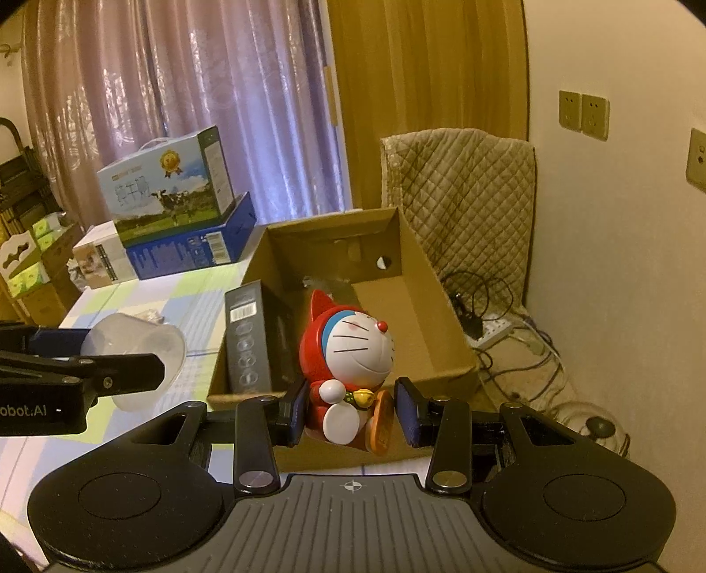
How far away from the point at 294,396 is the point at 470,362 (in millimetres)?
174

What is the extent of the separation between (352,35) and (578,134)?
21.82 inches

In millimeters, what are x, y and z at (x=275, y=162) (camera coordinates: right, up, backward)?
(-373, 702, -1502)

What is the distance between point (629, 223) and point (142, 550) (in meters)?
0.730

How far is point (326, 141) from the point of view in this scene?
1.440 meters

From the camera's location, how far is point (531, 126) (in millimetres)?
699

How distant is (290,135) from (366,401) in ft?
5.200

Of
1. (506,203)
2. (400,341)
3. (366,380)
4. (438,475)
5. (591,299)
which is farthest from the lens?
(506,203)

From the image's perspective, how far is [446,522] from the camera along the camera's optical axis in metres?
0.045

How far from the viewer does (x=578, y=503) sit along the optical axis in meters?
0.043

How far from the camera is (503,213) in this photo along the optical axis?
31.07 inches

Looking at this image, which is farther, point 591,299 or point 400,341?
point 591,299

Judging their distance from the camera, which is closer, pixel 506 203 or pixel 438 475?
pixel 438 475

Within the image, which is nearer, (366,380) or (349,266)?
(366,380)

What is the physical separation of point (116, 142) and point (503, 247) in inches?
74.80

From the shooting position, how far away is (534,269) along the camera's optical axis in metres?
0.866

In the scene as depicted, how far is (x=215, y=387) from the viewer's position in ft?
0.840

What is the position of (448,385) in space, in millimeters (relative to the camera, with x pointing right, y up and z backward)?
(73, -60, -236)

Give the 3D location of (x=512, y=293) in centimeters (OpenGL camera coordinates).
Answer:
(47.9, 3.5, -90.5)

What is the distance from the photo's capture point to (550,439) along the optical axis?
0.229 ft

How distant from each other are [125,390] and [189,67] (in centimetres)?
171.8

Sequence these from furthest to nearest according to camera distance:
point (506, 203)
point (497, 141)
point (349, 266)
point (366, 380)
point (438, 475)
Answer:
point (506, 203) > point (497, 141) > point (349, 266) > point (366, 380) > point (438, 475)

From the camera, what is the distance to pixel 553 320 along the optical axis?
0.790m
